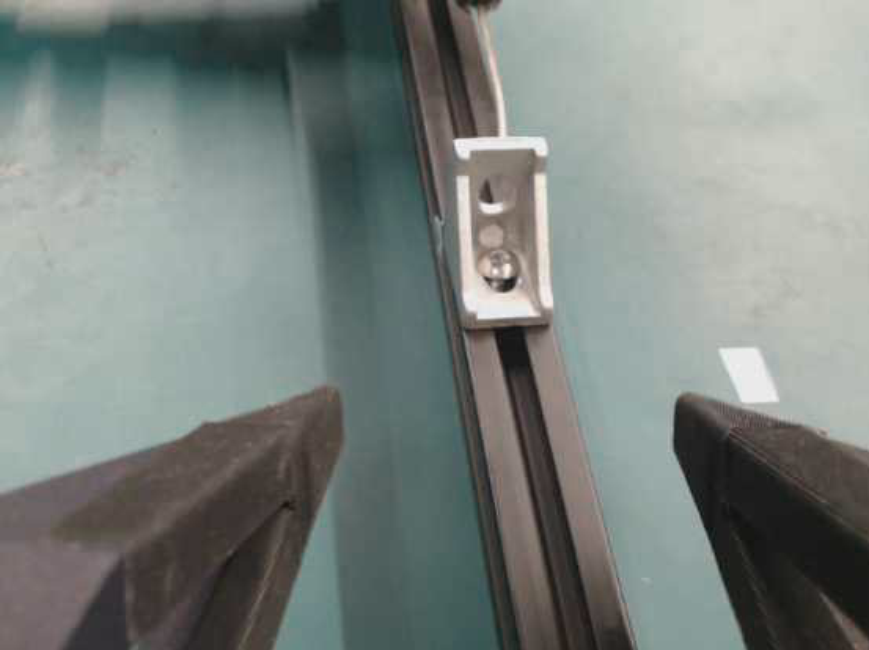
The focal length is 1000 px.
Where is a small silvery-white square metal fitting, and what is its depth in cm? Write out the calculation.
Location: (497, 236)
Opposite edges: (494, 139), (502, 325)
Size in the image = √((502 - 494)² + (325 - 139)²) = 186 px
True size ≈ 3.7 cm
Distance = focal length · true size / size in the image = 1000 · 3.7 / 186 = 19.9 cm
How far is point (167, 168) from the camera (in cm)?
27.6
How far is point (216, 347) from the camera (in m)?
0.238
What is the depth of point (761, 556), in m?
0.138
